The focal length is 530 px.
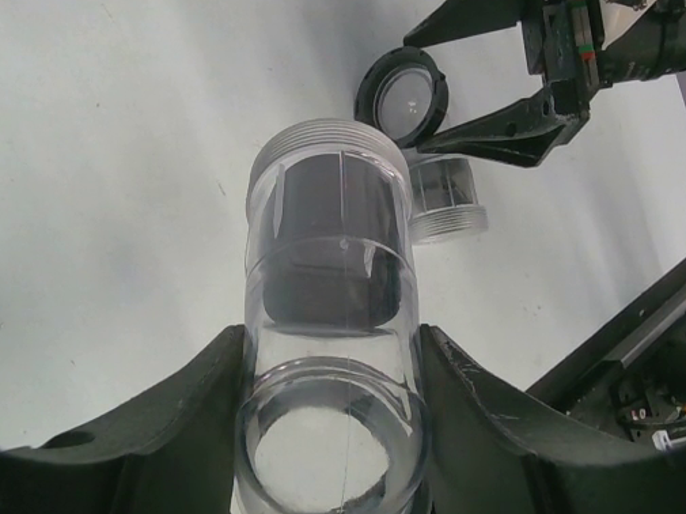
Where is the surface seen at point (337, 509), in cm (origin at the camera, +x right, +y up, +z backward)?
(-0.1, -5.3, -11.1)

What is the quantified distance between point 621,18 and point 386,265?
0.637ft

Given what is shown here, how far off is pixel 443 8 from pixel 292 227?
25.4 centimetres

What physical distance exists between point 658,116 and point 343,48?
1.469 ft

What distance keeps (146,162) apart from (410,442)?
0.240 meters

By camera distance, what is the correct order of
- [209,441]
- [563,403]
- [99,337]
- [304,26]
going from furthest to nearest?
[563,403] → [304,26] → [99,337] → [209,441]

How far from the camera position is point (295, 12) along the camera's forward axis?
0.369m

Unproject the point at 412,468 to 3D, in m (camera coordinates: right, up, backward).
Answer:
(0.015, -0.046, -0.115)

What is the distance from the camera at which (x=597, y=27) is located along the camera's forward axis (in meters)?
0.259

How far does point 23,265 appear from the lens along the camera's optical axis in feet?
0.837

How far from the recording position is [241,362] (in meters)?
0.123

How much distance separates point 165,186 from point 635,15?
25.2cm

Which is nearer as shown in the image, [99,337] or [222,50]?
[99,337]

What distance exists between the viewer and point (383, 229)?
0.150 metres

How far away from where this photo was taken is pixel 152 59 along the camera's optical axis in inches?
12.19

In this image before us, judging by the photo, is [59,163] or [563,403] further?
[563,403]

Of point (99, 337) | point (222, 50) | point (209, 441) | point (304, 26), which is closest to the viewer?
point (209, 441)

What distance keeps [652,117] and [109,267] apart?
622 millimetres

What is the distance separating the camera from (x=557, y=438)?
73 mm

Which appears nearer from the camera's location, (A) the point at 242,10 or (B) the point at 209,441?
(B) the point at 209,441

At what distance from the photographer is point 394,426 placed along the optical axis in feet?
0.378

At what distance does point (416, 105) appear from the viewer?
0.358 meters

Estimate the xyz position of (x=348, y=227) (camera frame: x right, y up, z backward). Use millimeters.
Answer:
(2, 8, -144)
